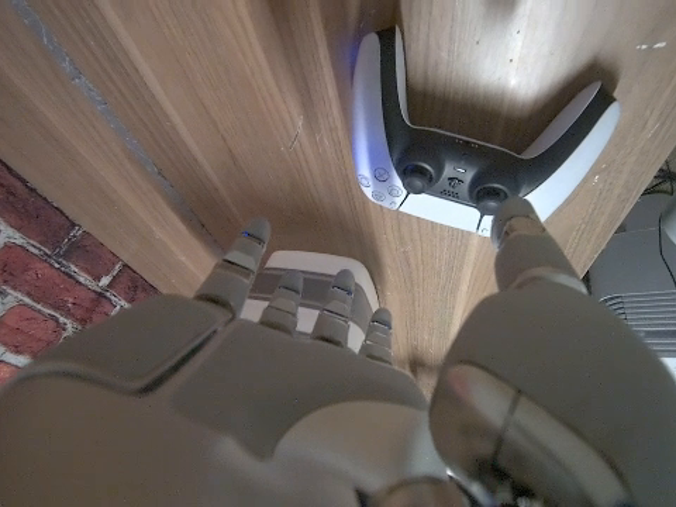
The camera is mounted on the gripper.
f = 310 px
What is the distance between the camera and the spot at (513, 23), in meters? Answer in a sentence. The camera sees the spot at (513, 23) at a depth of 0.167m.
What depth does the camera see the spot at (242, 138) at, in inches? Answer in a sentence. In camera coordinates, the spot at (242, 138) has a depth of 11.9in.
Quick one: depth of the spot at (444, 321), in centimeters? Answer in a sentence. From where the picture was taken, the spot at (444, 321) is about 43.9cm away.
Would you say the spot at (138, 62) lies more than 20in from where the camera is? no
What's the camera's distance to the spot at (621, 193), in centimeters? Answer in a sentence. In camera coordinates, the spot at (621, 193) has a depth of 21.3cm.
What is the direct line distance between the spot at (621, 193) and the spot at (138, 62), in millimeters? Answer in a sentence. The Euclidean distance from the spot at (621, 193) to the spot at (138, 62) measures 390mm.
